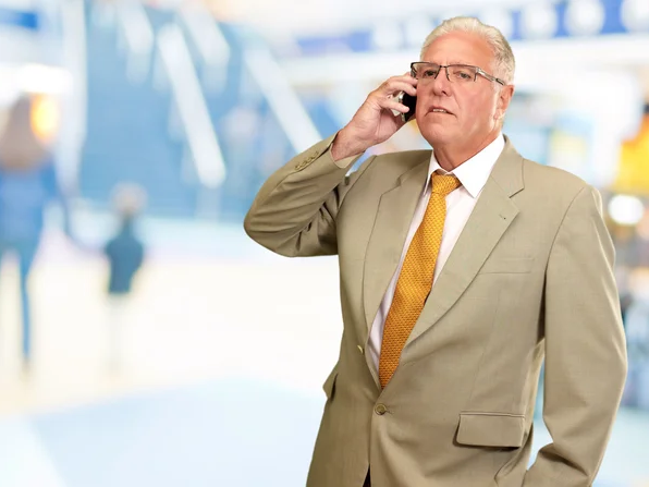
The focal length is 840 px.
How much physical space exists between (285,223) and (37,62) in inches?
138

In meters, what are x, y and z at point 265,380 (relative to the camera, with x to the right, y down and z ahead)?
(-0.37, 0.86, 5.23)

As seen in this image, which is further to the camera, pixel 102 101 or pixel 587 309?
pixel 102 101

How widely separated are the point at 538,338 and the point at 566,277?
0.16 m

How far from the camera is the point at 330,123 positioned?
18.4ft

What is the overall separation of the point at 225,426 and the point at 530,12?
290 cm

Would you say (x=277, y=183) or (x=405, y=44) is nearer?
(x=277, y=183)

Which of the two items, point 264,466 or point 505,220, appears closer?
point 505,220

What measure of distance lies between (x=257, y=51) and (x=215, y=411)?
235cm

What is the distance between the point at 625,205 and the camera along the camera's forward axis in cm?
503

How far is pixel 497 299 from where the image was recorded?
5.26 feet

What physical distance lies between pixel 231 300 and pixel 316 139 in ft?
4.01

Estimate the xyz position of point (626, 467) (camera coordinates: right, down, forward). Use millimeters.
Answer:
(1577, 1171, 4375)

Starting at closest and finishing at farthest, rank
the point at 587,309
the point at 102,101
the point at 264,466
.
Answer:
1. the point at 587,309
2. the point at 264,466
3. the point at 102,101

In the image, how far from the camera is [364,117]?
1.76m

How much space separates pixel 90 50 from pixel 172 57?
551mm

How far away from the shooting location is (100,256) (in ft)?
16.8

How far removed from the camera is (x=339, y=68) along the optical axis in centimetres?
547

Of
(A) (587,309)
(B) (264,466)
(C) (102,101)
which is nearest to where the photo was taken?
(A) (587,309)

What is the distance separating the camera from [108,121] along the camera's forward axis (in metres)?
5.11

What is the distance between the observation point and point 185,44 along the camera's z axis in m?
5.43

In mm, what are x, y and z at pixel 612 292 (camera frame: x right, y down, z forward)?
(552, 94, 1606)

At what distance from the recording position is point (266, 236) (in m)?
1.91
